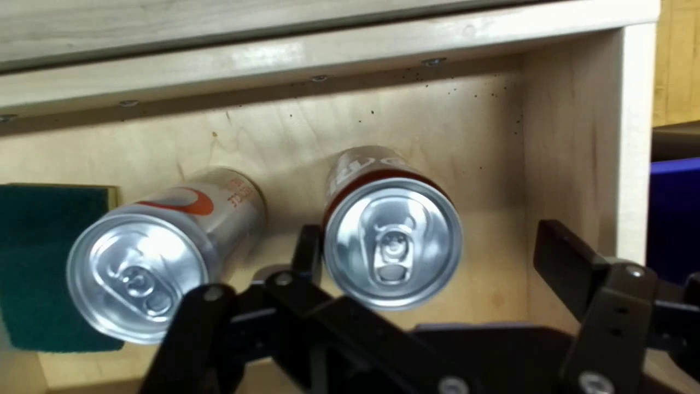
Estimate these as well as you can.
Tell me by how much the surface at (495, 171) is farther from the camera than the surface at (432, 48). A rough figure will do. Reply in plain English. The surface at (495, 171) sits 4 inches further back.
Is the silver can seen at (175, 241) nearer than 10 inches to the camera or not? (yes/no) yes
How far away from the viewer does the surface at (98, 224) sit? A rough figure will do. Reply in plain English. 6 inches or so.
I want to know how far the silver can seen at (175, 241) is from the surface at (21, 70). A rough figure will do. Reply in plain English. Roughly 3 inches in a straight line.
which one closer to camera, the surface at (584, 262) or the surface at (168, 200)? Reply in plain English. The surface at (584, 262) is nearer the lens.
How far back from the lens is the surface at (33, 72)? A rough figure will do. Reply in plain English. Roughly 6 inches.
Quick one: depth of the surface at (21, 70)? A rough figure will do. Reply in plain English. Roughly 6 inches.
